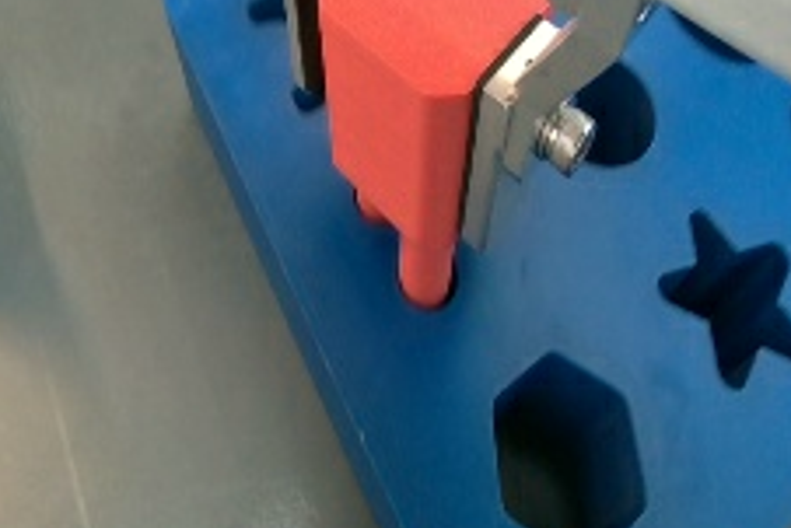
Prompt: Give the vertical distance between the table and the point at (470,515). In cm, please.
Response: 5 centimeters

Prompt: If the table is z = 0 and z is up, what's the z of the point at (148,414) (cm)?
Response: 0 centimeters

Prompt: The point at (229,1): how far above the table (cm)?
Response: 5 centimeters

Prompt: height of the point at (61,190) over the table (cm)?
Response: 0 centimeters

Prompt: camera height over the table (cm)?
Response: 19 centimeters

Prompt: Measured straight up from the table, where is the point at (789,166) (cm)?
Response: 5 centimeters

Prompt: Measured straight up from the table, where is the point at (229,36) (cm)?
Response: 5 centimeters

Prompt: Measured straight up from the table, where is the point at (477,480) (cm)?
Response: 5 centimeters

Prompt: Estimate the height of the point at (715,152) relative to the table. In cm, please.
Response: 5 centimeters

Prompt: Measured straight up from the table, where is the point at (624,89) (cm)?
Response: 4 centimeters

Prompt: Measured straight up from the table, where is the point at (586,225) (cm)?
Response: 5 centimeters

